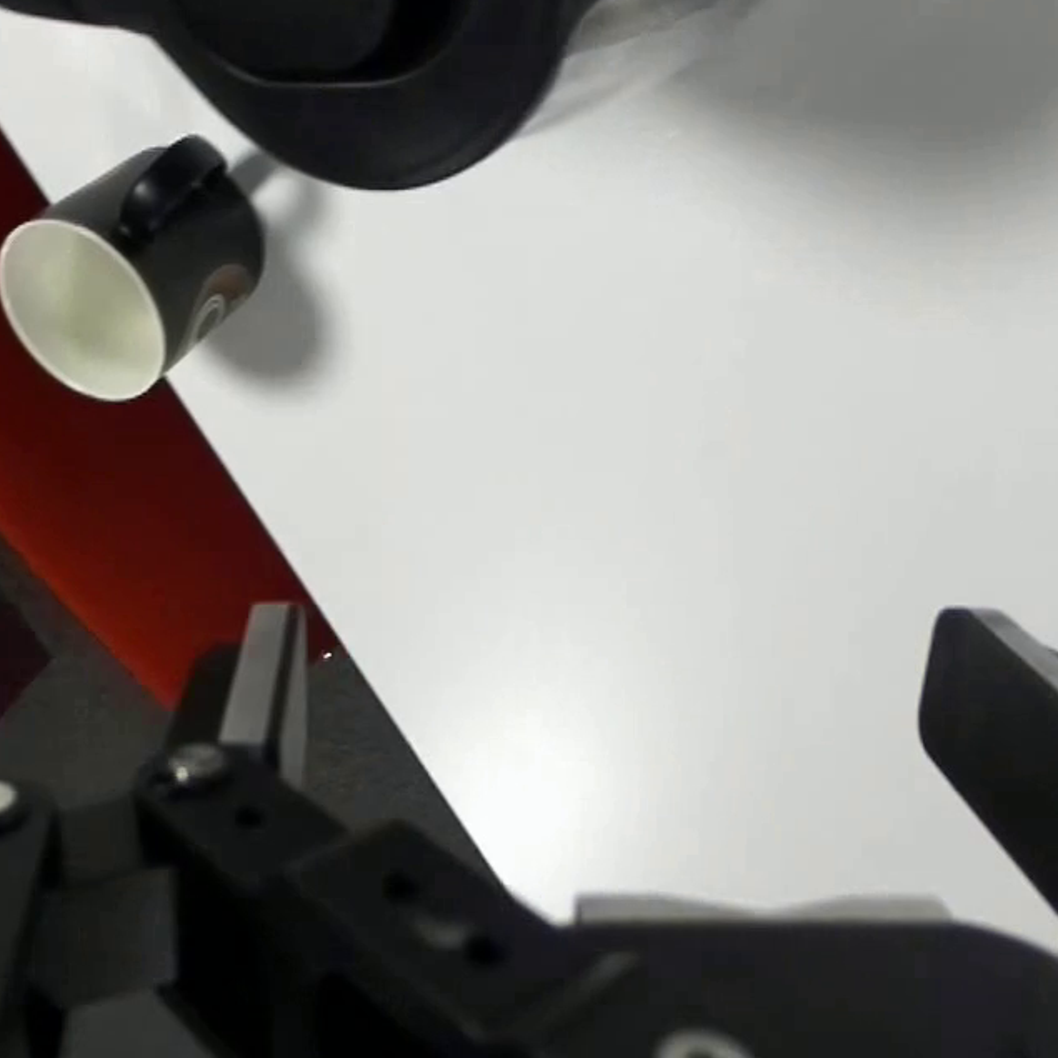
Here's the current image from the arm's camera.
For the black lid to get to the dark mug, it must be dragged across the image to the left.
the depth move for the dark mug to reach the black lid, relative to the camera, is closer
